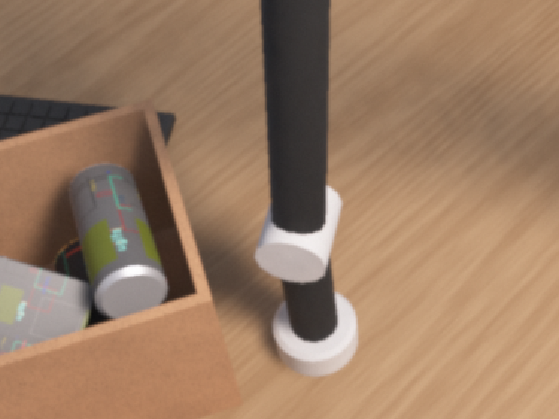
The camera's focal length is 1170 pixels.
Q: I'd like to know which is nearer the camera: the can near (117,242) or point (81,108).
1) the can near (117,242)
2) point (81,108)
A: 1
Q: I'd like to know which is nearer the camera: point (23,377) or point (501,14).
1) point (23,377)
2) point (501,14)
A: 1
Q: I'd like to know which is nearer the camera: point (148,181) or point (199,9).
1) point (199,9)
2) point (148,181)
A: 2
